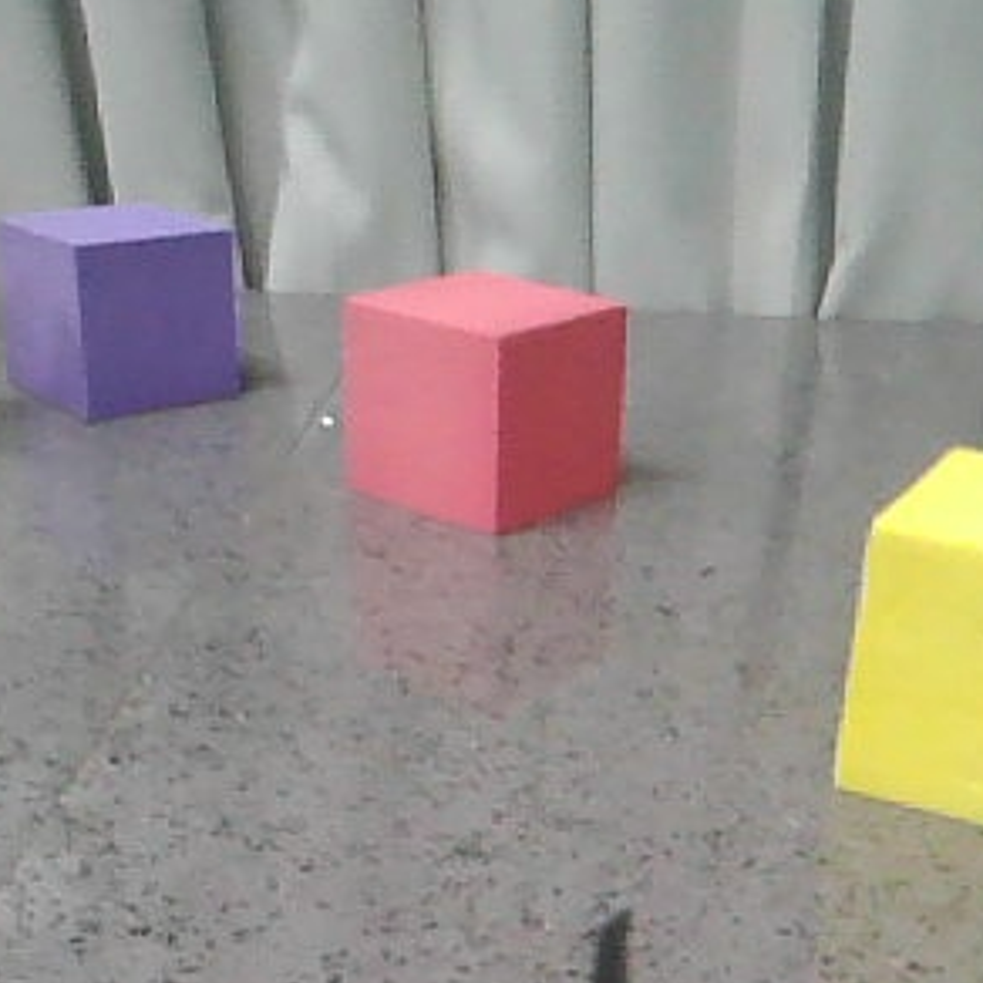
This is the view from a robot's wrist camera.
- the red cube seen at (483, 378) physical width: 8.2 cm
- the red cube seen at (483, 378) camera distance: 46.4 cm
